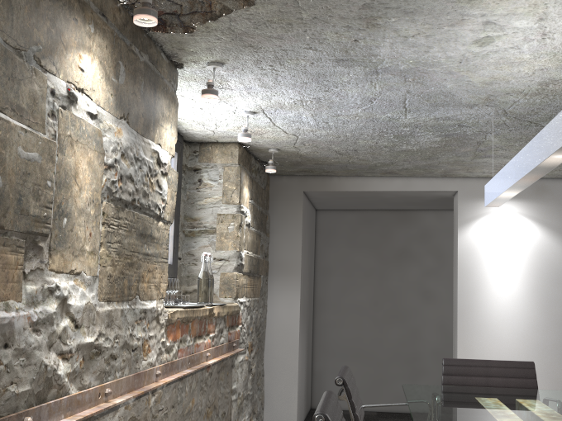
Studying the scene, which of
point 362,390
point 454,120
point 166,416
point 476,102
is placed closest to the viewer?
point 166,416

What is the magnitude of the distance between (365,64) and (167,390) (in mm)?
1648

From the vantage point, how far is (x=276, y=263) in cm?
617

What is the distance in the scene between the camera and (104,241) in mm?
2445

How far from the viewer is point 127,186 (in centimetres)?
262

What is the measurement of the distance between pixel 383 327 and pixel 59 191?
5635 mm

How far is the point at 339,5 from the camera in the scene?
2.53 meters

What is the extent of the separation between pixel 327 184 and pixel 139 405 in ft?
12.0

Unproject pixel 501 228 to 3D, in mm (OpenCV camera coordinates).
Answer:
(1810, 146, 5972)

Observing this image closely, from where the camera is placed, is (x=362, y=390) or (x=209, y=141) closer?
(x=209, y=141)

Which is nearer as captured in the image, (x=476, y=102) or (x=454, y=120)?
(x=476, y=102)

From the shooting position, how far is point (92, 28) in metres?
2.31

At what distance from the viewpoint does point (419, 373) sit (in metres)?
7.24

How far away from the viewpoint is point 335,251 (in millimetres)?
7484

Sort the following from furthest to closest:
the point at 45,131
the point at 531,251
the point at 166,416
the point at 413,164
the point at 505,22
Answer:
the point at 531,251, the point at 413,164, the point at 166,416, the point at 505,22, the point at 45,131

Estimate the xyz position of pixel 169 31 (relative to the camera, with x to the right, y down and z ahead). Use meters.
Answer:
(-0.43, -0.70, 2.86)

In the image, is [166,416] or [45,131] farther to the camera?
[166,416]

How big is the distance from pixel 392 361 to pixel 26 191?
5.89 m

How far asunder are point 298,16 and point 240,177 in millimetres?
2314

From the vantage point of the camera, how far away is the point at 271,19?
2.68 metres

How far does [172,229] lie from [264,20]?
218 centimetres

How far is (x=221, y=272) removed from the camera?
4.85 m

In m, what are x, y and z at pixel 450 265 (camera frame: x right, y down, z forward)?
(1.70, 0.55, 7.32)
